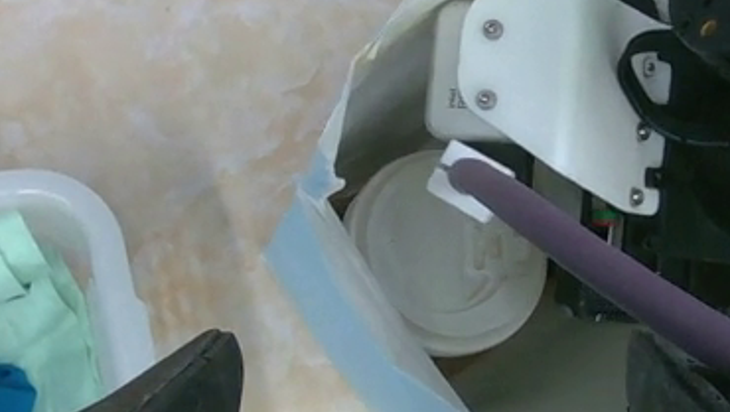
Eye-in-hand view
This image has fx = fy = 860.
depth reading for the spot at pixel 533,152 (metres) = 0.23
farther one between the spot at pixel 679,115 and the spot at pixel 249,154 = spot at pixel 249,154
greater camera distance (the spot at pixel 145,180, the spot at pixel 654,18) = spot at pixel 145,180
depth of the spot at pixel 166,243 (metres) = 0.47
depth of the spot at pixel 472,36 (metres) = 0.23
